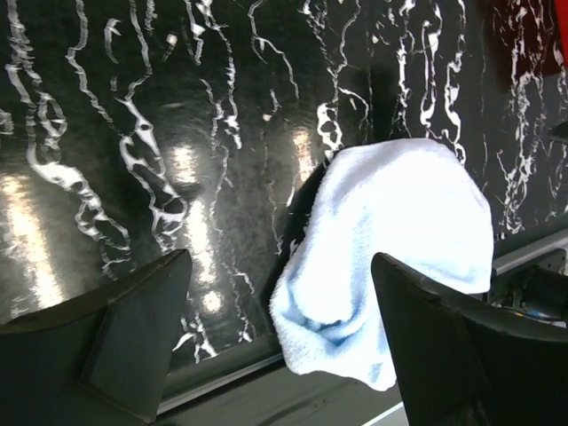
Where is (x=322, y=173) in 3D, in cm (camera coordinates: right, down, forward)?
(3.5, -4.0, 32.4)

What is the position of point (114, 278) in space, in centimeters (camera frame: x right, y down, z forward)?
(-12.7, 4.6, 25.6)

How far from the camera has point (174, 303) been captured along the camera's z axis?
12.7cm

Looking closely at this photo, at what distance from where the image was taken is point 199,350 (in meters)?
0.297

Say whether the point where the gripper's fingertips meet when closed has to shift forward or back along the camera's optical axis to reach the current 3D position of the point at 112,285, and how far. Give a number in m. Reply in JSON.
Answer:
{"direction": "back", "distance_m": 0.052}

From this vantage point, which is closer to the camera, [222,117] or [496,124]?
[222,117]

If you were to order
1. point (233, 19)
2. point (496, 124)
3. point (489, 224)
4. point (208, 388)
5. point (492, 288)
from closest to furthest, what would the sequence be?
point (233, 19) < point (208, 388) < point (489, 224) < point (496, 124) < point (492, 288)

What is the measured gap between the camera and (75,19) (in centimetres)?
21.9

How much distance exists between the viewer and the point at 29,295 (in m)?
0.233

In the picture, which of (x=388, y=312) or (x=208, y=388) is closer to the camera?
(x=388, y=312)

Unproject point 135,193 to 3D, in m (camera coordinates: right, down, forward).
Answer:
(-0.110, -0.016, 0.253)

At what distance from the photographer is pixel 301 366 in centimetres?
31.2

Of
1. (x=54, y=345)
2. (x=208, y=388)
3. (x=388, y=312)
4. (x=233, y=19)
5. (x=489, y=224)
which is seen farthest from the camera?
(x=489, y=224)

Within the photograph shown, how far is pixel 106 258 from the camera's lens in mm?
251

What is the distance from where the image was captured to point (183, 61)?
0.829ft

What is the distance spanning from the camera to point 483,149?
1.398 feet

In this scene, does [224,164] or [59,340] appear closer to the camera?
[59,340]

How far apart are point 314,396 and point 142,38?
361mm

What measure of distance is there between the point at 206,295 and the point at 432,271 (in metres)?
0.228

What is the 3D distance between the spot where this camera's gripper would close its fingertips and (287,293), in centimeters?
16.6

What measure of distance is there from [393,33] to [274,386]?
1.197 ft

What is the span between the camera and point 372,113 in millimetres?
339

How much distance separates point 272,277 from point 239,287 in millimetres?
33

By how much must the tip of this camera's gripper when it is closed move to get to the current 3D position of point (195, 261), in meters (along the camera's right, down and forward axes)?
(-0.071, 0.017, 0.133)

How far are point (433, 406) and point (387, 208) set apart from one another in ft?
0.796

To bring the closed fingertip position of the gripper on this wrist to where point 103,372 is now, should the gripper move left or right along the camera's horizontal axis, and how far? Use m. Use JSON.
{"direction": "left", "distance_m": 0.040}

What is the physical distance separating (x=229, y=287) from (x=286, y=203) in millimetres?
89
